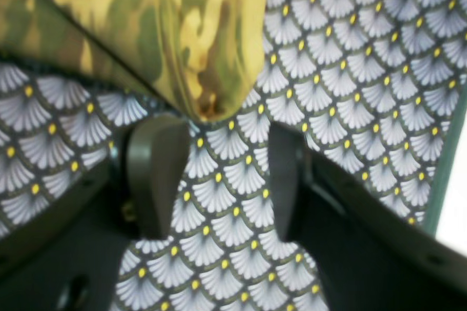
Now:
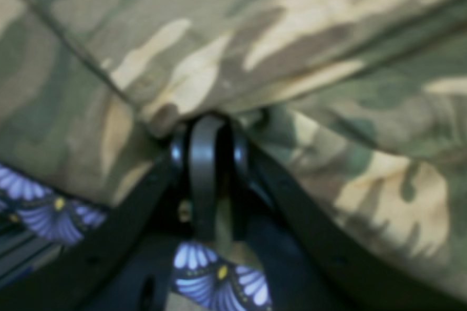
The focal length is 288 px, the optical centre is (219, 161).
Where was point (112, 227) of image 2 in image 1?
on the gripper
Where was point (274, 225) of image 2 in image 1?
on the gripper
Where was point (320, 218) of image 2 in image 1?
on the gripper
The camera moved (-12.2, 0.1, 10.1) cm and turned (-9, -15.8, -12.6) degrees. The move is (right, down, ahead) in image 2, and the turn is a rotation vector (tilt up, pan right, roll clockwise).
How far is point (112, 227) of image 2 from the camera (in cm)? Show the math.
Same point in image 1: it moves with the camera, so can't triangulate
Estimated depth ≈ 6.7 cm
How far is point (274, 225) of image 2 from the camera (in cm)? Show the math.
Same point in image 1: it moves with the camera, so can't triangulate
Estimated depth ≈ 7.5 cm
